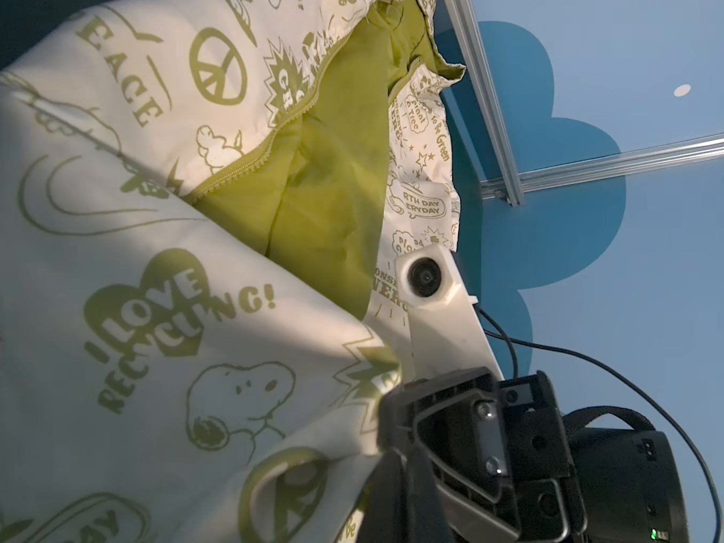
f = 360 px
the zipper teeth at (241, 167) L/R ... Left.
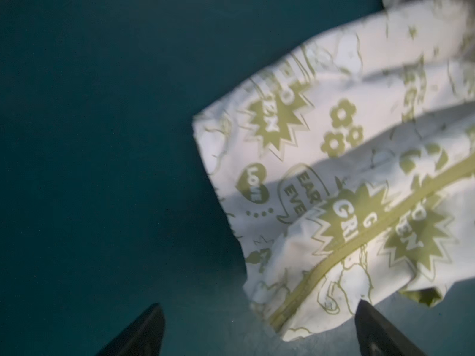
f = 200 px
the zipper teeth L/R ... Right.
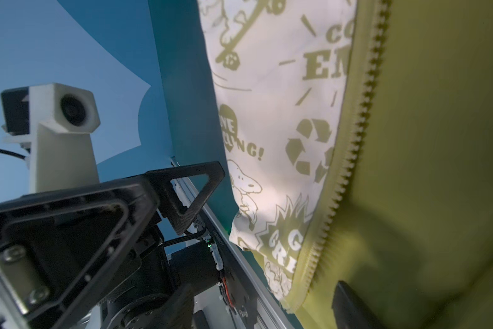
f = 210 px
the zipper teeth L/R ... Right.
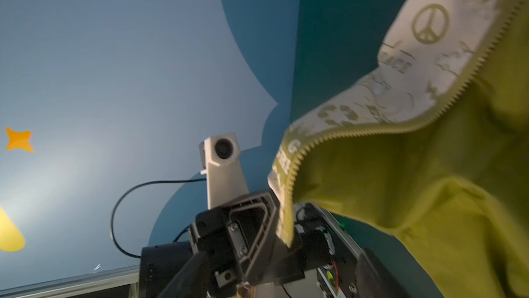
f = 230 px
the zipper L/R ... Right.
